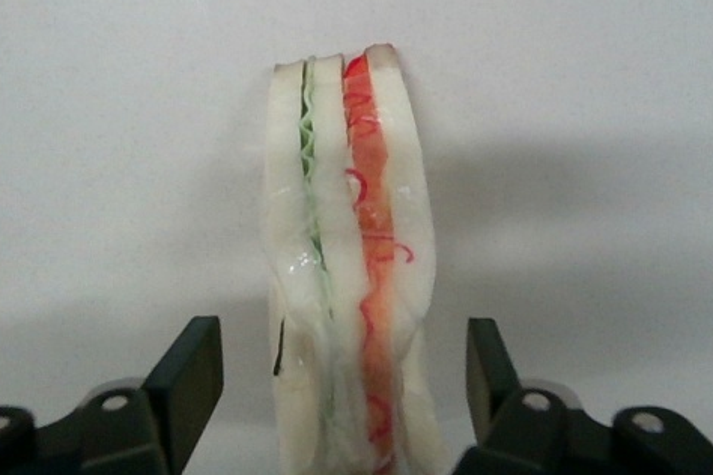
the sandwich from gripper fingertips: 1.8 cm
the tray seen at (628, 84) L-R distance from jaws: Right by 10.7 cm
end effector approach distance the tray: 7.9 cm
